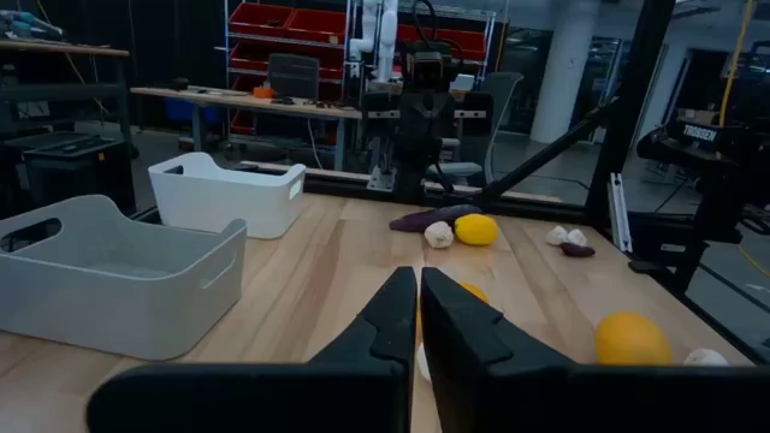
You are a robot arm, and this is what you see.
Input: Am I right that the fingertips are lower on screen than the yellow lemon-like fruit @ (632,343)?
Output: no
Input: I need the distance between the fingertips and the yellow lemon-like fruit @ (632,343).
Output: 304 mm
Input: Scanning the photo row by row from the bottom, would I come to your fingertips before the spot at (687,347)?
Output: no
